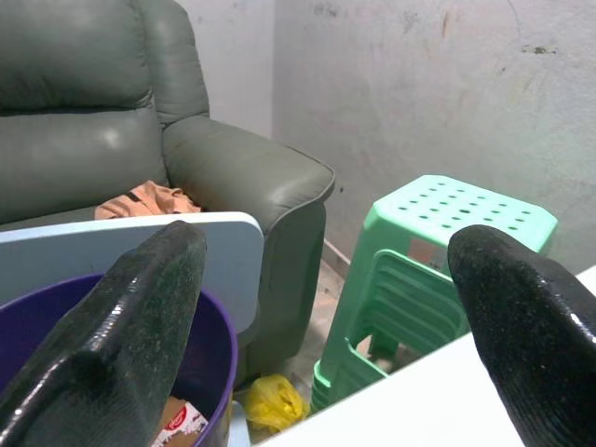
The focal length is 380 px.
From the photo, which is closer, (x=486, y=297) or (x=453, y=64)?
(x=486, y=297)

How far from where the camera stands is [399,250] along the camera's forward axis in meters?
0.649

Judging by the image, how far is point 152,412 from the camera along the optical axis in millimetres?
70

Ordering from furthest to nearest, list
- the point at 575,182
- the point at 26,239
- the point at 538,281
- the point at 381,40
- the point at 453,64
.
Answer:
the point at 381,40, the point at 453,64, the point at 575,182, the point at 26,239, the point at 538,281

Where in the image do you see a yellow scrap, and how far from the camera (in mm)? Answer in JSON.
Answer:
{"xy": [273, 400], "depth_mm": 911}

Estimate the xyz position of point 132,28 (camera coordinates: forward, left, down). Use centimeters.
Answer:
(101.9, 44.0, -51.3)

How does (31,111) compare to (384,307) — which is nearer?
(384,307)

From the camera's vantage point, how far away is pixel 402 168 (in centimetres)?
105.1

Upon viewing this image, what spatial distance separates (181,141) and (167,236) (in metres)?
1.032

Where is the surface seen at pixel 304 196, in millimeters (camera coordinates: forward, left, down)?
(800, -19, -45)

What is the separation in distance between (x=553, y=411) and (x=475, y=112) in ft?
2.924

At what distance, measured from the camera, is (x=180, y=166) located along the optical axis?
3.293 ft

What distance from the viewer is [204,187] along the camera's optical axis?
899 millimetres

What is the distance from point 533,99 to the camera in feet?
2.394

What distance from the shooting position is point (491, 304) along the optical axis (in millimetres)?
81

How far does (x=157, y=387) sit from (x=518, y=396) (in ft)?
0.227

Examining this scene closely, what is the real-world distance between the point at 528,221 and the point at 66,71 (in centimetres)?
106.5

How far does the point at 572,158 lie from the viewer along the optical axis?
697mm
